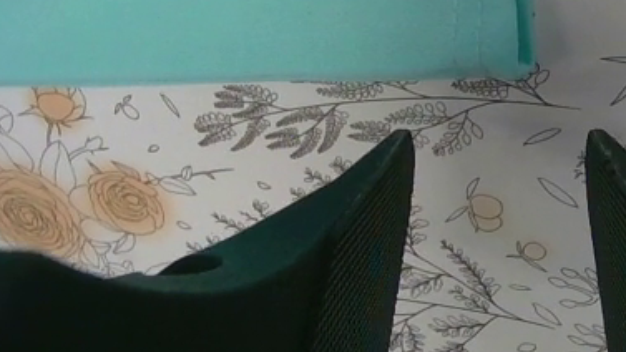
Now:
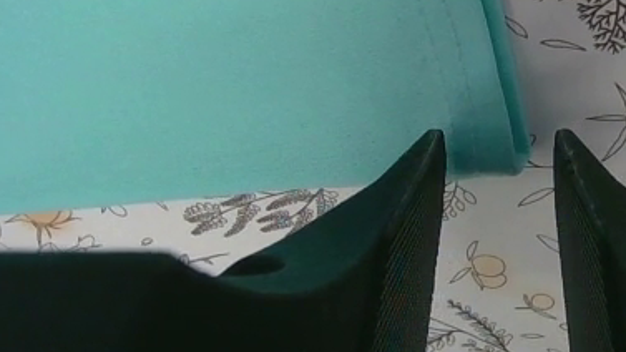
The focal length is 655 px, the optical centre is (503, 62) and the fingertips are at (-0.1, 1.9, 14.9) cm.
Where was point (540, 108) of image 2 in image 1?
[557, 45]
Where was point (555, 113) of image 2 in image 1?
[570, 50]
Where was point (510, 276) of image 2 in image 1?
[506, 220]
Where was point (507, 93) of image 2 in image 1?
[520, 9]
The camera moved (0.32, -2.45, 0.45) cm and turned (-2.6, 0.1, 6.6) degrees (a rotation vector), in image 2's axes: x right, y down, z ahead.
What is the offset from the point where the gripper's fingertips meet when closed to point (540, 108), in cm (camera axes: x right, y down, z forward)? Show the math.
Match in image 1: (557, 45)
Lens distortion: small
With the camera's turn undone = (557, 45) rotated by (2.6, -0.1, -6.6) degrees = (552, 9)
Shift in y = 9 - 108 = -99 px
Pixels from centre = 9 - 62 = -53 px
Depth = (focal length * move down - pixels from centre * move ahead) / shift = (655 * (-2.45) - (-53) * 0.45) / (-99) = (-1604.75 - (-23.85)) / (-99) = -1580.9 / (-99) = 16.0 cm
Right of the camera = (x - centre x) * depth / focal length = (540 - 503) * 16.0 / 655 = 0.9 cm
Down from the camera = (y - centre y) * depth / focal length = (108 - 62) * 16.0 / 655 = 1.1 cm
Offset = (right, down, depth) - fingertips = (0.9, 1.1, 16.0) - (-0.1, 1.9, 14.9) = (1.0, -0.8, 1.1) cm
Would the fingertips close on that exact spot? maybe
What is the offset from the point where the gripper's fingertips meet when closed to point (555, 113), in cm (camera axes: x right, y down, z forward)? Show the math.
Match in image 1: (570, 50)
Lens distortion: small
With the camera's turn undone = (570, 50) rotated by (2.6, -0.1, -6.6) degrees = (565, 13)
Shift in y = 13 - 113 = -100 px
Pixels from centre = 13 - 62 = -49 px
Depth = (focal length * move down - pixels from centre * move ahead) / shift = (655 * (-2.45) - (-49) * 0.45) / (-100) = (-1604.75 - (-22.05)) / (-100) = -1582.7 / (-100) = 15.8 cm
Right of the camera = (x - centre x) * depth / focal length = (555 - 503) * 15.8 / 655 = 1.3 cm
Down from the camera = (y - centre y) * depth / focal length = (113 - 62) * 15.8 / 655 = 1.2 cm
Offset = (right, down, depth) - fingertips = (1.3, 1.2, 15.8) - (-0.1, 1.9, 14.9) = (1.4, -0.7, 0.9) cm
Would the fingertips close on that exact spot? maybe
